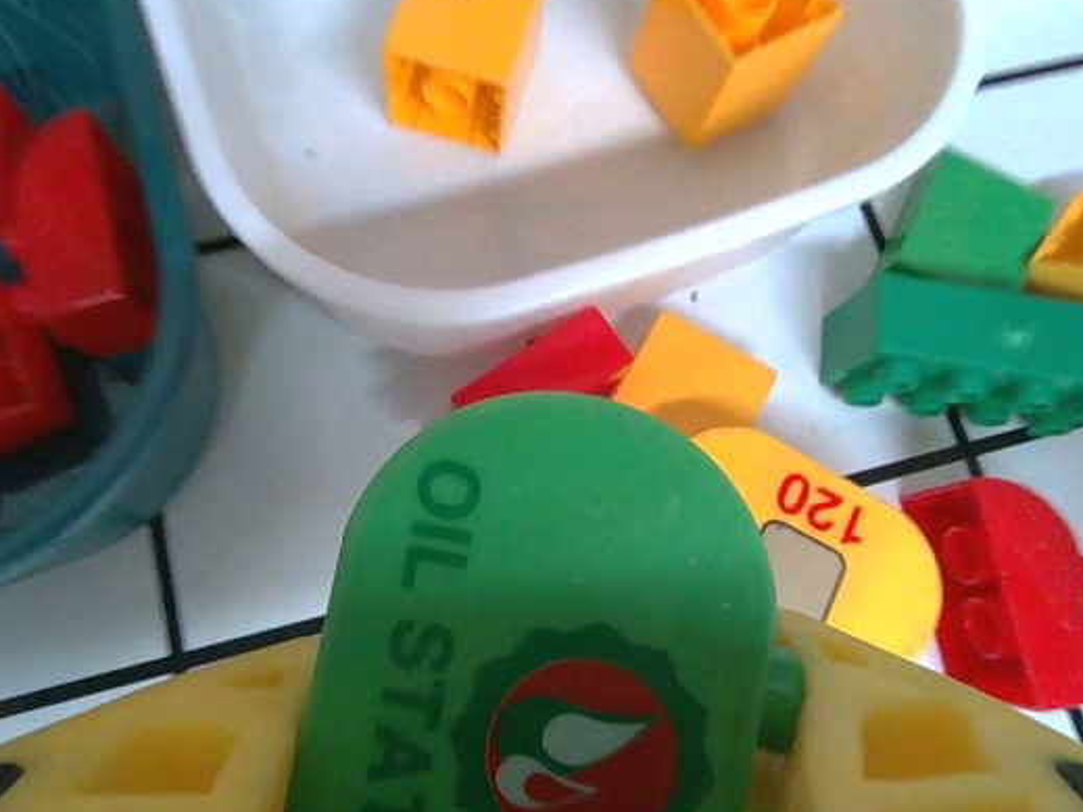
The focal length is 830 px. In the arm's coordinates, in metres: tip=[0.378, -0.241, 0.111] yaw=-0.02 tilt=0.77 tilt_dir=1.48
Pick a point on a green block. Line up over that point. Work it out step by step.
Green block: pixel (1059, 364)
Going straight down, the gripper lands at: (509, 674)
Offset right in the picture ~ 0.129 m
Offset up in the picture ~ 0.063 m
Picture right, in the arm's axes = (cos(yaw), sin(yaw)) = (cos(-0.02), sin(-0.02)) = (1.000, -0.020)
Picture up, in the arm's axes = (-sin(yaw), cos(yaw)) = (0.020, 1.000)
Move = offset right * picture right + offset up * picture up = 0.129 * (1.000, -0.020) + 0.063 * (0.020, 1.000) = (0.130, 0.060) m
Goal = tip + move = (0.378, -0.241) + (0.130, 0.060) = (0.508, -0.181) m
Distance to move = sqrt(0.130**2 + 0.060**2) = 0.143 m
Lined up already (within 0.02 m)? 0.143 >= 0.02, so no
